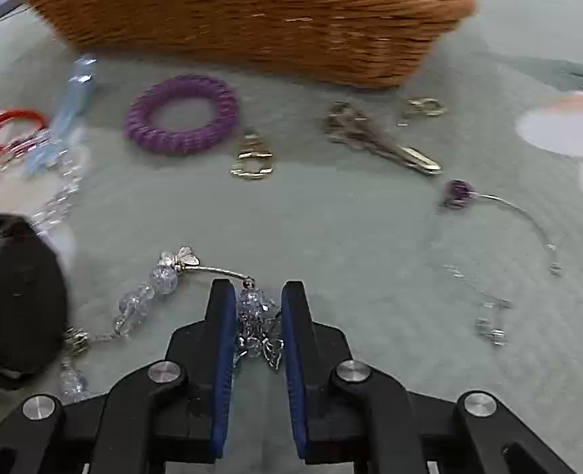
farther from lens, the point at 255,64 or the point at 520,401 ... the point at 255,64
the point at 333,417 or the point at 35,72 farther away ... the point at 35,72
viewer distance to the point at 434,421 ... 2.9 in
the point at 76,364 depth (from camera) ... 4.7 in
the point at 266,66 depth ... 8.4 in
